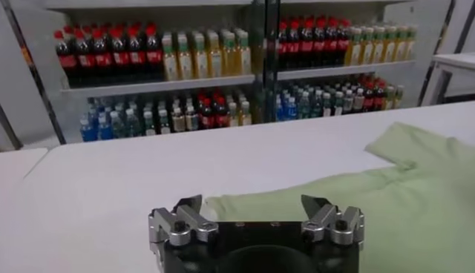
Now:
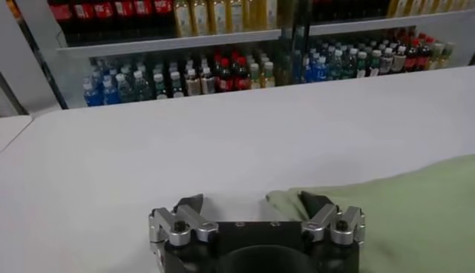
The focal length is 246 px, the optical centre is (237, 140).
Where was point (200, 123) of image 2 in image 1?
[172, 152]
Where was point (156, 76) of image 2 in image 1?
[146, 113]
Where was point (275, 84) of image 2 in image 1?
[252, 120]
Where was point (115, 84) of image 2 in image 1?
[109, 120]
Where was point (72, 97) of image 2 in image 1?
[69, 131]
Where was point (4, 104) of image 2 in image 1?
[3, 138]
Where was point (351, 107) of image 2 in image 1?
[283, 141]
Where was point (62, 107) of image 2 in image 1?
[60, 141]
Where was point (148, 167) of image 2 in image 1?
[132, 181]
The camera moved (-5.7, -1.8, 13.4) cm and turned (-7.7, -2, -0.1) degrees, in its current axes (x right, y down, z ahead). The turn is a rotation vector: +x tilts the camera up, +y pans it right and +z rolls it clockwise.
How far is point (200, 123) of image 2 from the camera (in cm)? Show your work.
Same point in image 1: (172, 152)
Lens distortion: small
Corrected for the turn = (172, 152) rotated by (7.7, 2, 0.1) degrees = (181, 119)
Disparity in x = 181 - 200 = -19 px
Pixels from centre = 181 - 237 = -56 px
Depth = (focal length * move right - pixels from centre * move ahead) / disparity = (246 * (-5.7) - (-56) * 13.4) / (-19) = (-1402.2 - (-750.4)) / (-19) = -651.8 / (-19) = 34.3 cm
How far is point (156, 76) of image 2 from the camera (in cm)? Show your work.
Same point in image 1: (146, 113)
Lens distortion: small
Corrected for the turn = (146, 113) rotated by (7.7, 2, 0.1) degrees = (154, 79)
Disparity in y = 79 - 76 = 3 px, too small to triangulate
Depth ≈ 106.5 cm
